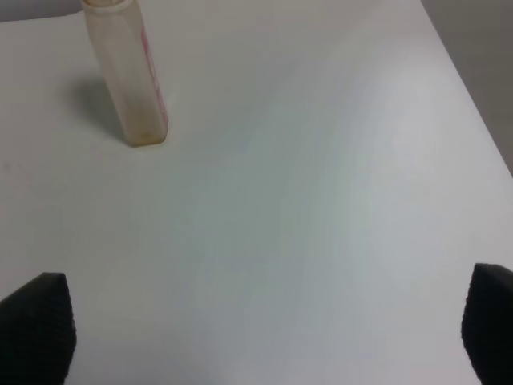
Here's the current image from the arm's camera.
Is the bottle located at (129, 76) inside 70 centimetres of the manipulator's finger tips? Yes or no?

yes

